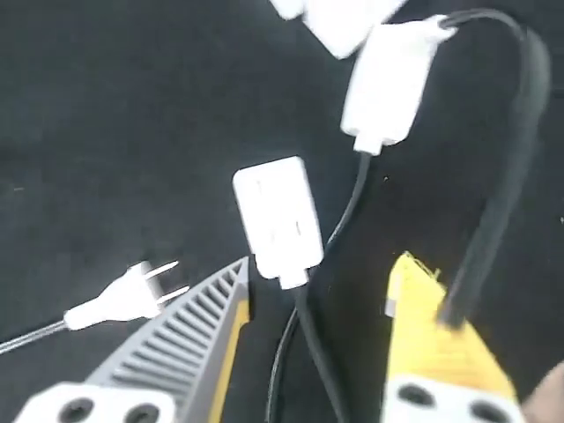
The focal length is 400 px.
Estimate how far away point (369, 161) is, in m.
0.205
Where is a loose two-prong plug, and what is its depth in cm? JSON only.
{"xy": [133, 292], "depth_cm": 18.9}
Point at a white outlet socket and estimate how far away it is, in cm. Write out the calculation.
Position in the image: (278, 221)
Edge pixels: (245, 234), (316, 216)
Apparent size = √((316 − 245)² + (234 − 216)²) = 73 px
True size ≈ 3.6 cm
Distance = focal length × true size ÷ apparent size = 400 × 3.6 ÷ 73 = 19.7 cm
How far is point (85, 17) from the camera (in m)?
0.195
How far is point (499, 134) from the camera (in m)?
0.213
